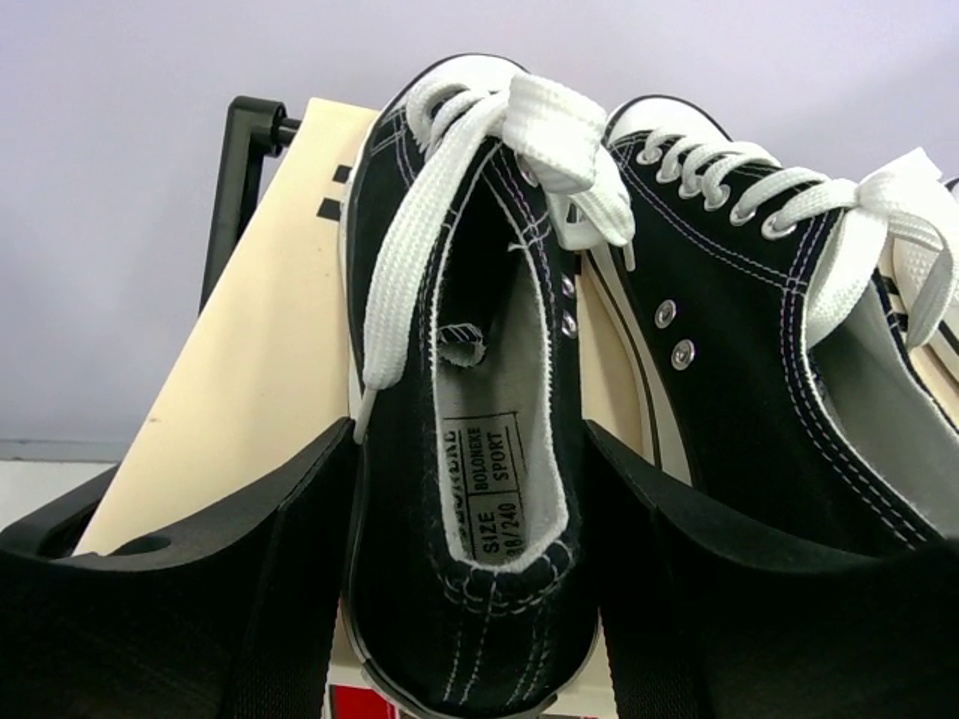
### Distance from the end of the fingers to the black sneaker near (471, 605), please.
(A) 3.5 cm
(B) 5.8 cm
B

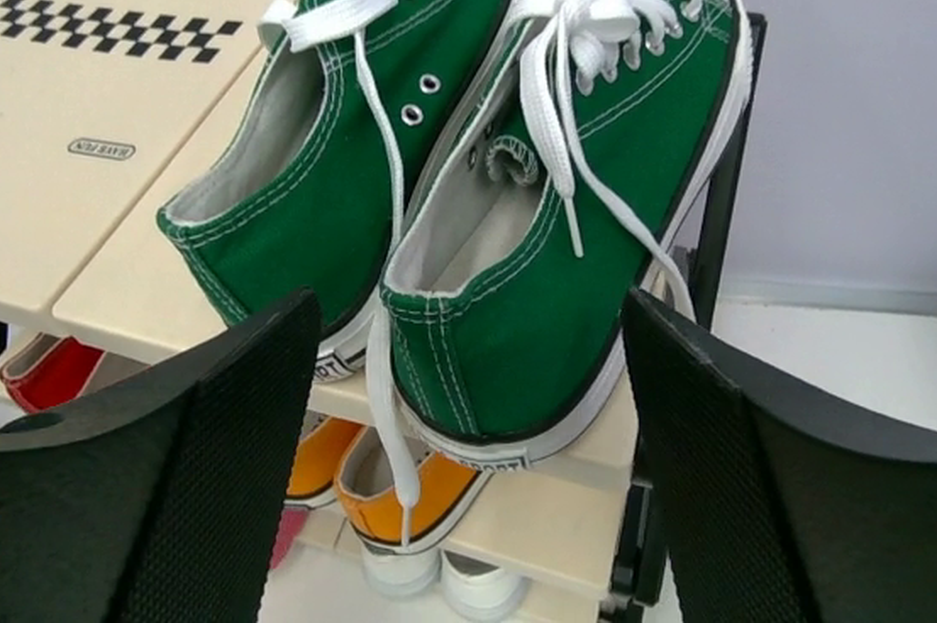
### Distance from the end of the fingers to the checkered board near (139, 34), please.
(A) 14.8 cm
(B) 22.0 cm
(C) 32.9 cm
C

